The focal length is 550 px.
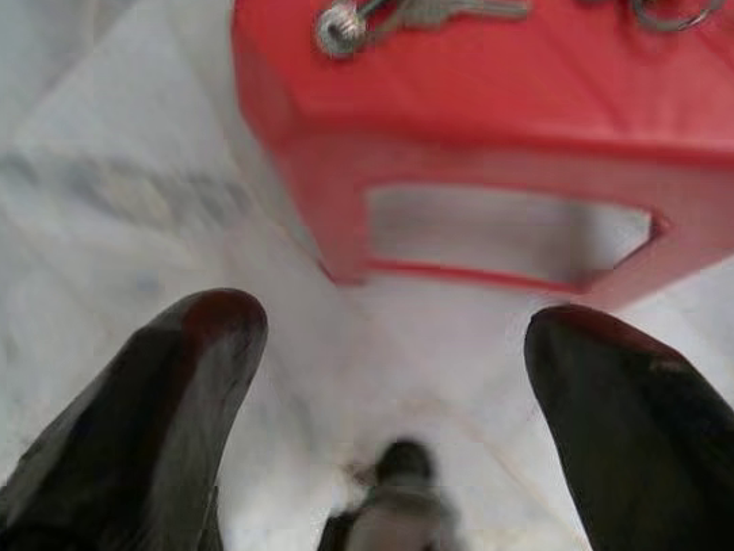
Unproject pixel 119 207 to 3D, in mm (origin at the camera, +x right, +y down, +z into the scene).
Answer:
(-322, -88, 701)

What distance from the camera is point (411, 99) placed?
221mm

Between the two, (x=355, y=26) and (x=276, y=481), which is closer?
(x=355, y=26)

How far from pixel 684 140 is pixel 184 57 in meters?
0.663

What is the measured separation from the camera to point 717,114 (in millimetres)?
207

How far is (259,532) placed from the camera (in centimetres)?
63.2

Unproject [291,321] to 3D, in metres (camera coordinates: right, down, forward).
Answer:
(-0.091, 0.056, 0.657)

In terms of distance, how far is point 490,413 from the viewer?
0.622 m

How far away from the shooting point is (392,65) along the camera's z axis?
0.221 m

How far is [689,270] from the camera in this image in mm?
366

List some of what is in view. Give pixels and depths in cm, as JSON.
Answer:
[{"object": "stool", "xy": [488, 90], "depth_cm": 21.7}]

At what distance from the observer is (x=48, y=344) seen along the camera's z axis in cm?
69.5

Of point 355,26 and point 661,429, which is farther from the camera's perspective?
point 355,26

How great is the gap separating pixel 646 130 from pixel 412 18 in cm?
9.9

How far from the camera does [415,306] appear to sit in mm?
642

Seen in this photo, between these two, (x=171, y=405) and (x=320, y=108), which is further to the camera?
(x=320, y=108)

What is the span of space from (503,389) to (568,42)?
47.1 cm

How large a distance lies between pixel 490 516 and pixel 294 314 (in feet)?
1.056
